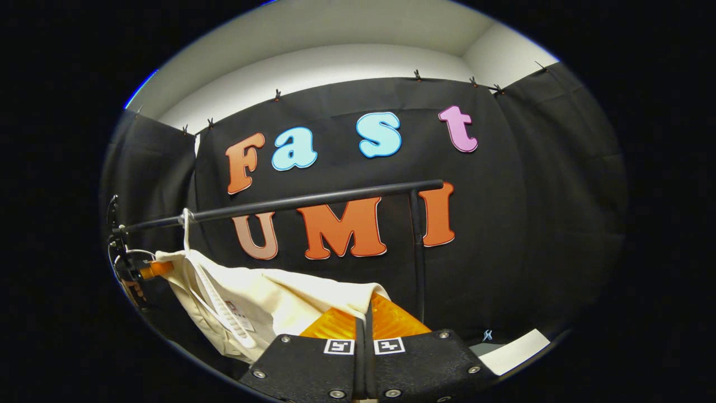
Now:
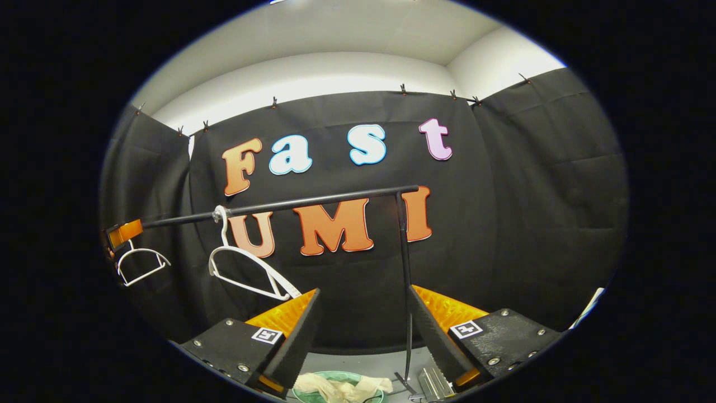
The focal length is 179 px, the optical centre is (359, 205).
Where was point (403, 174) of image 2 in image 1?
[422, 168]
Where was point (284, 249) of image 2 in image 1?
[288, 252]
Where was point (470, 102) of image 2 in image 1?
[492, 90]
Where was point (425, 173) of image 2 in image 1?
[448, 167]
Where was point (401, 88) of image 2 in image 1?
[415, 74]
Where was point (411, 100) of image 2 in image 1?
[427, 86]
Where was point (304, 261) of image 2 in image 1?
[309, 265]
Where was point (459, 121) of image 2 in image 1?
[482, 109]
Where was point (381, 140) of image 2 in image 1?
[395, 129]
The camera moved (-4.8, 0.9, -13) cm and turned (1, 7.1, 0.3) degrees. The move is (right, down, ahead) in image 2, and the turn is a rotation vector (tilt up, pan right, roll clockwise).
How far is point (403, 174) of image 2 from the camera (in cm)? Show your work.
In image 1: (422, 168)
Lens distortion: too large to triangulate
Estimated depth ≈ 96.8 cm
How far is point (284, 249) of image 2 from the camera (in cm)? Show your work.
In image 1: (288, 252)
Lens distortion: too large to triangulate
Estimated depth ≈ 92.4 cm
